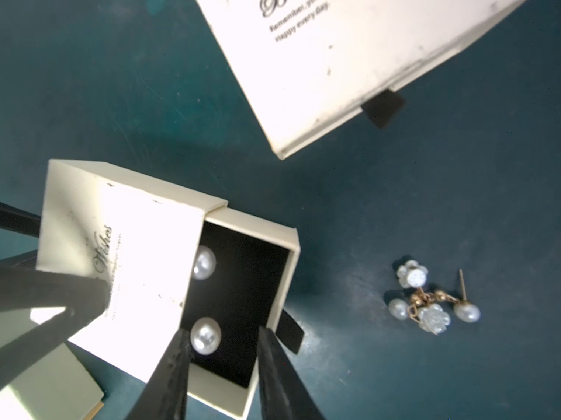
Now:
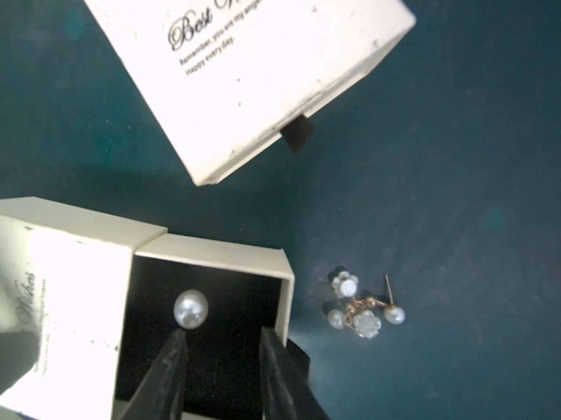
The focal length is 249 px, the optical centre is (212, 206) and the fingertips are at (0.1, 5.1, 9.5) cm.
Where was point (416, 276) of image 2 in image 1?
[497, 274]
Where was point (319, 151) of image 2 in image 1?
[396, 133]
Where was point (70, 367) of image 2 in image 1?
[134, 316]
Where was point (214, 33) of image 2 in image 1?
out of view
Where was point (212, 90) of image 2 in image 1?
[301, 57]
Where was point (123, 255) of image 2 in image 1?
[195, 216]
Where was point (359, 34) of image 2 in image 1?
out of view
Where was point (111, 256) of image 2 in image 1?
[183, 218]
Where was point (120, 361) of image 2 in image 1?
[182, 318]
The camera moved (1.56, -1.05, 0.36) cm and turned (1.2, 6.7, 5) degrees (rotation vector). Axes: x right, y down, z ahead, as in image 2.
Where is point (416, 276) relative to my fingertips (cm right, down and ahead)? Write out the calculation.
Match in image 1: (497, 274)
Lens distortion: small
With the camera's turn undone = (497, 274) rotated by (-1.2, -6.7, -5) degrees = (443, 250)
Disparity in x = 443 − 416 = 27 px
Pixels from centre = 443 − 212 = 231 px
Depth = (focal length × move right − pixels from centre × move ahead) ÷ disparity = (249 × 1.56 − 231 × 0.36) ÷ 27 = (388.44 − 83.16) ÷ 27 = 305.28 ÷ 27 = 11.3 cm
Right of the camera ≈ 9.3 cm
Down from the camera ≈ 3.0 cm
From the fingertips = (right, down, depth) − fingertips = (9.3, 3.0, 11.3) − (0.1, 5.1, 9.5) = (9.2, -2.1, 1.8) cm
Between the fingers? no
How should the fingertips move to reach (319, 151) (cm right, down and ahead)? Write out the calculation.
Match in image 1: (396, 133)
Lens distortion: small
With the camera's turn undone = (396, 133) rotated by (-1.2, -6.7, -5) degrees = (347, 130)
Disparity in x = 347 − 319 = 28 px
Pixels from centre = 347 − 212 = 135 px
Depth = (focal length × move right − pixels from centre × move ahead) ÷ disparity = (249 × 1.56 − 135 × 0.36) ÷ 28 = (388.44 − 48.6) ÷ 28 = 339.84 ÷ 28 = 12.1 cm
Right of the camera ≈ 5.2 cm
Down from the camera ≈ -2.5 cm
From the fingertips = (right, down, depth) − fingertips = (5.2, -2.5, 12.1) − (0.1, 5.1, 9.5) = (5.1, -7.6, 2.6) cm
Between the fingers? no
